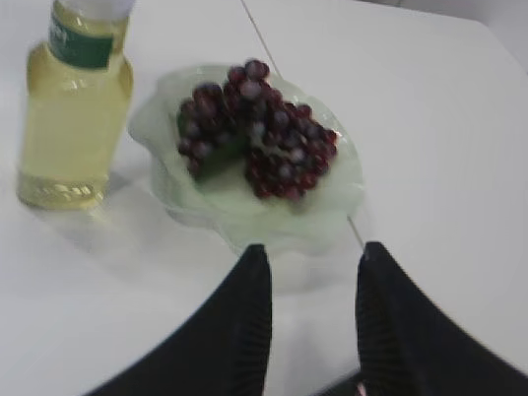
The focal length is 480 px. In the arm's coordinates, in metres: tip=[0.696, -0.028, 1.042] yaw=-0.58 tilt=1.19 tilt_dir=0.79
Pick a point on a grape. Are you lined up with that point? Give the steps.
Grape: at (256, 135)
Spot straight below the gripper: below the picture
Error right in the picture ≈ 0.056 m
Error up in the picture ≈ 0.248 m
Picture right, in the arm's axes = (cos(yaw), sin(yaw)) = (cos(-0.58), sin(-0.58)) = (0.836, -0.548)
Picture up, in the arm's axes = (-sin(yaw), cos(yaw)) = (0.548, 0.836)
Move = error right · picture right + error up · picture up = 0.056 · (0.836, -0.548) + 0.248 · (0.548, 0.836) = (0.183, 0.177) m
New position = tip + move = (0.696, -0.028) + (0.183, 0.177) = (0.879, 0.149) m
Distance to move = √(0.183² + 0.177²) = 0.255 m
Lined up (within 0.02 m)? 0.255 ≥ 0.02, so no
